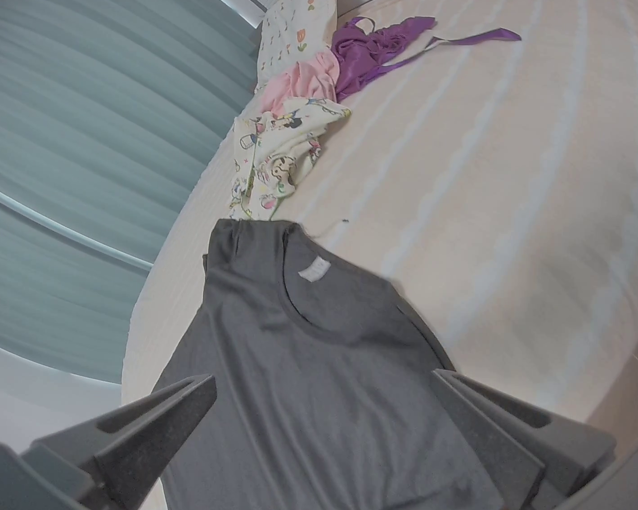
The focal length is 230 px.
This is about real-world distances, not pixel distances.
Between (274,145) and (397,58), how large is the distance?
0.276m

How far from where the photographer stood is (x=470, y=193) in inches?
6.70

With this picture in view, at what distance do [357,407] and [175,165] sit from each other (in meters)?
1.678

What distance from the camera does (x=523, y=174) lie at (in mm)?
142

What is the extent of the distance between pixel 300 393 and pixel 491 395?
0.182 meters

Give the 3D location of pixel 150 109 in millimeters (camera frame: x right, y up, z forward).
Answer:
(-1026, 892, 1088)

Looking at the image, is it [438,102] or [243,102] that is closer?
[438,102]

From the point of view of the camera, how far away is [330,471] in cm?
14.6

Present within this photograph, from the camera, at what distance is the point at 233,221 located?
0.433m

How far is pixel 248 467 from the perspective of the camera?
0.198 m

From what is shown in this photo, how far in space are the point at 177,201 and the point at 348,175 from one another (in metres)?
1.564

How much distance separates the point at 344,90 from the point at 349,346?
0.433 m

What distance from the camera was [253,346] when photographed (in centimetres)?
27.5

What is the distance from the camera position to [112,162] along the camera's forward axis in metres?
1.100

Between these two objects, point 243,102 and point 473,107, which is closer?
point 473,107

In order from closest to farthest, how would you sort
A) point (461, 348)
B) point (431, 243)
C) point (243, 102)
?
point (461, 348) < point (431, 243) < point (243, 102)

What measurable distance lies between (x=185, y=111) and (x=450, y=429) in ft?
5.754

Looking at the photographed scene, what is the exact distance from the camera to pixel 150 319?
781mm

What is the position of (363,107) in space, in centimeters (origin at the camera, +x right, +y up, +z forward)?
(7.1, 23.7, 33.5)

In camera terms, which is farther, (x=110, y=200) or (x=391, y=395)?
(x=110, y=200)

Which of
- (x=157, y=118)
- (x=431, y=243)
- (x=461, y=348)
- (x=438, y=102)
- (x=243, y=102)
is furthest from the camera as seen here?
(x=243, y=102)

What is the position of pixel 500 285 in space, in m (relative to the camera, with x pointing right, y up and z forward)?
(0.122, -0.020, 0.132)

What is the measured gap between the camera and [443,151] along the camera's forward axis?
203mm
